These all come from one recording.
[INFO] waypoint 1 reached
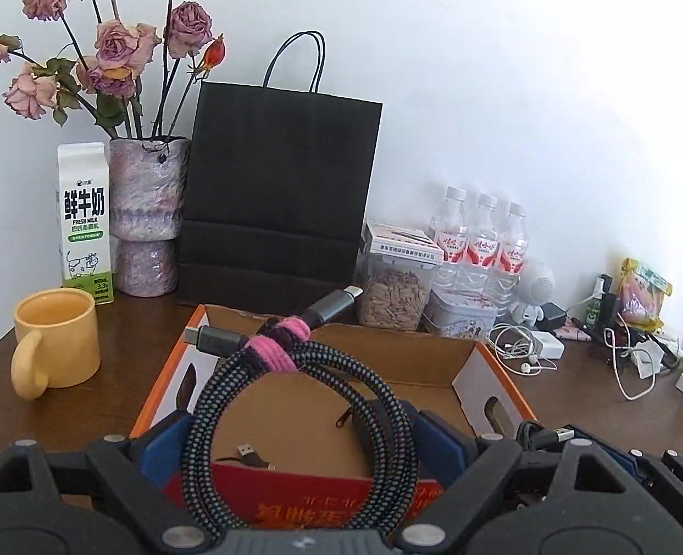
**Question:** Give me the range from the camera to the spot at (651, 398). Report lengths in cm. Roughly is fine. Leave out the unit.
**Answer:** 55

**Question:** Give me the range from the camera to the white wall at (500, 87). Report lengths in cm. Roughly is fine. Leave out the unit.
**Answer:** 63

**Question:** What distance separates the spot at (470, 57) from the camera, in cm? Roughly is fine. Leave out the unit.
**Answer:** 61

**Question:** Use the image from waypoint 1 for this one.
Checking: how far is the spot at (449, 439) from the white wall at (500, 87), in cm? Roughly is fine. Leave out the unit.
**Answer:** 69

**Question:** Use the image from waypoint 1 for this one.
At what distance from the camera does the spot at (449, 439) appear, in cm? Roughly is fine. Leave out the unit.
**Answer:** 12

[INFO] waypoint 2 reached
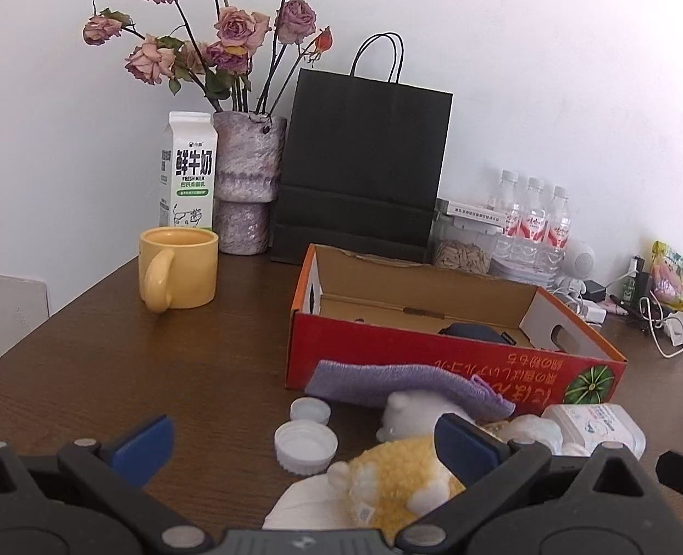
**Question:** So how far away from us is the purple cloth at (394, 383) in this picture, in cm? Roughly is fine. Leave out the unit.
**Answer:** 26

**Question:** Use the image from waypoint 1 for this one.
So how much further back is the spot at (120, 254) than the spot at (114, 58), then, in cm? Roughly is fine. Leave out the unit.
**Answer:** 19

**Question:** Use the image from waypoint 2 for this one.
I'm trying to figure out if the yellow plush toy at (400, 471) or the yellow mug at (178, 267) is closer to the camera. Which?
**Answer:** yellow plush toy

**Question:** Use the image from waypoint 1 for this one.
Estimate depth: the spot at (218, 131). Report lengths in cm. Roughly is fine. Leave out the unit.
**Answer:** 52

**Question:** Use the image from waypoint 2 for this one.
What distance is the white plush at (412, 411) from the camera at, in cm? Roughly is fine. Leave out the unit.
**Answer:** 25

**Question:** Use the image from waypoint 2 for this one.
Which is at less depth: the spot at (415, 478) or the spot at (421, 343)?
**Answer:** spot at (415, 478)

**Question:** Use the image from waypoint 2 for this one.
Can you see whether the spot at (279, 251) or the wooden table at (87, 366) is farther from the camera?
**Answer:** spot at (279, 251)

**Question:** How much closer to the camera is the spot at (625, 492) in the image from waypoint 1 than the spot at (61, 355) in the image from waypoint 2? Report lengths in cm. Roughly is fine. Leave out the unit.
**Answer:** 24

